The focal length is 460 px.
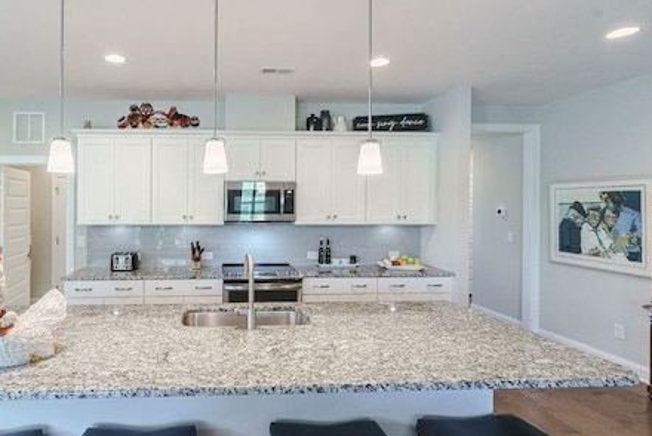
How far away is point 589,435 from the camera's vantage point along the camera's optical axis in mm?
3113

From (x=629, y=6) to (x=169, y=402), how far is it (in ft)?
10.5

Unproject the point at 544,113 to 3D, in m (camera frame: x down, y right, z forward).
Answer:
(-1.11, 2.33, 5.22)

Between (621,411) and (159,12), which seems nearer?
(159,12)

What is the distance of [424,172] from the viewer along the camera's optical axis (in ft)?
15.7

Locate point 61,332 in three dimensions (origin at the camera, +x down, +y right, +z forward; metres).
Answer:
(0.53, -1.22, 2.02)

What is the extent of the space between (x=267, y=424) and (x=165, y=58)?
2.80 metres

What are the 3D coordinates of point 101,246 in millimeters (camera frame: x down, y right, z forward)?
(300, -2317, 4611)

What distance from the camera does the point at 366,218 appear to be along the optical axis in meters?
4.72

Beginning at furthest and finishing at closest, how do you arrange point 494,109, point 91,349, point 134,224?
point 494,109
point 134,224
point 91,349

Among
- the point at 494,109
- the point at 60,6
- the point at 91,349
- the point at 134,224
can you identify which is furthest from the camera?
the point at 494,109

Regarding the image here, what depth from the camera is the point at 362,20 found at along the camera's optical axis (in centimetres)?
290

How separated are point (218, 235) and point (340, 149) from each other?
1.53 meters

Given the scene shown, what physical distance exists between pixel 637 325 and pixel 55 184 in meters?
6.79

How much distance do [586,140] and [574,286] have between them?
1.46 meters

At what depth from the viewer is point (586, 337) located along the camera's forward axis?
185 inches

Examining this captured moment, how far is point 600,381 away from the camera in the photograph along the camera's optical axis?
1.60m

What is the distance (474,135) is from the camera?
18.2 ft

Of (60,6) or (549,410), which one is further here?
(549,410)

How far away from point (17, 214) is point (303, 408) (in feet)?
16.2

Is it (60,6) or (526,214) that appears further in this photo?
(526,214)

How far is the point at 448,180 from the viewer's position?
461 cm

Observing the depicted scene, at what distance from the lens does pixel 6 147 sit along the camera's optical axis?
4.63 metres
